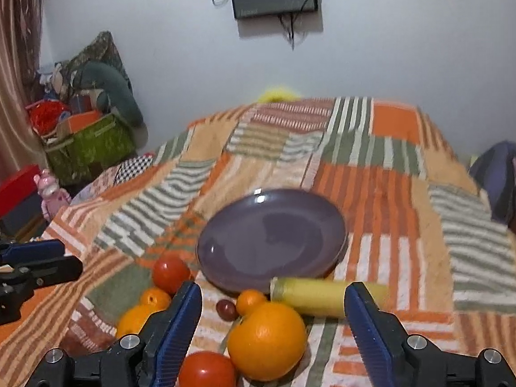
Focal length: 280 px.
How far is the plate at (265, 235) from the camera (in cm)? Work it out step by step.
True size ≈ 19.1 cm
Edge pixels: (199, 261), (341, 216)
Apparent size = √((341 − 199)² + (261 − 216)²) = 149 px
Depth = focal length × true size / apparent size = 280 × 19.1 / 149 = 35.9 cm
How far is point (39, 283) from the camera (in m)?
0.126
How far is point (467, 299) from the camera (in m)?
0.236
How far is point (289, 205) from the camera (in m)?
0.401
